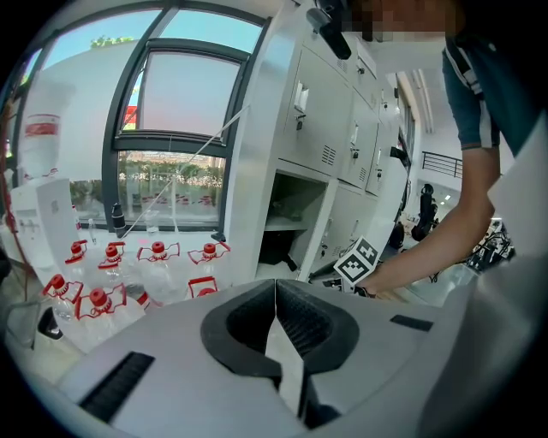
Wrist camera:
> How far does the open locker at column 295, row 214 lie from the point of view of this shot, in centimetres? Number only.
64.9
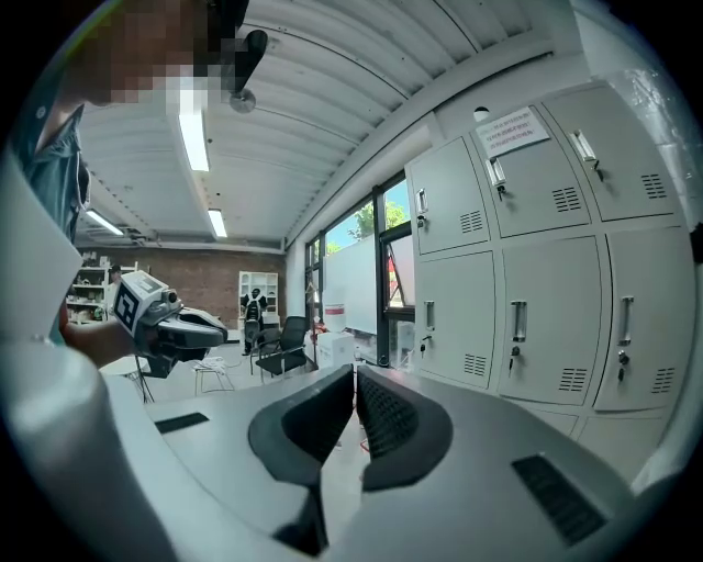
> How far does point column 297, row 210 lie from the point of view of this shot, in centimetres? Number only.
318.3
